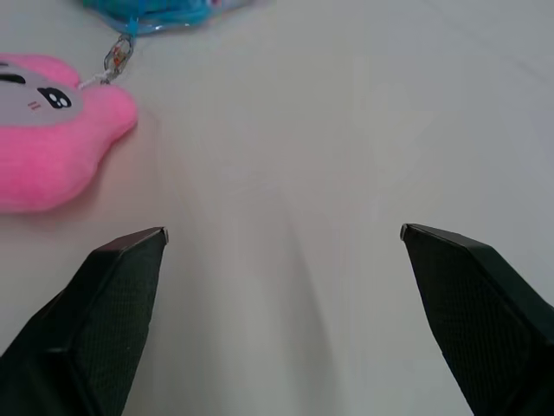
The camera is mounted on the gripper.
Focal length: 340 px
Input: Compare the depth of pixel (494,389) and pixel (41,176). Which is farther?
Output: pixel (41,176)
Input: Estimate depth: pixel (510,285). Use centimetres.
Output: 6.3 centimetres
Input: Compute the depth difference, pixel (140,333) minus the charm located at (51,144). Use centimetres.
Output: -6.8 centimetres
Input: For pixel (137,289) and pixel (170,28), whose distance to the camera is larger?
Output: pixel (170,28)
